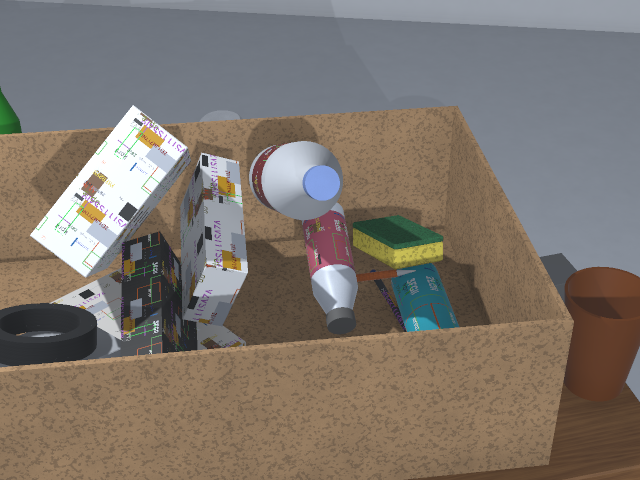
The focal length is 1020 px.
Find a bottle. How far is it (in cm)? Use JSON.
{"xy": [297, 179], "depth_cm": 91.5}
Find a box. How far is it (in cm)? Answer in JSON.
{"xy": [113, 194], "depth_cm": 90.9}
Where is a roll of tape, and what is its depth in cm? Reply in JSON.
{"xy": [48, 346], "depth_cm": 92.4}
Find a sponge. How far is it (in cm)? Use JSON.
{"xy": [398, 241], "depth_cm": 108.5}
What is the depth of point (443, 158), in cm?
121.0
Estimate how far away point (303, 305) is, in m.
1.14
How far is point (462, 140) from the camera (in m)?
1.15
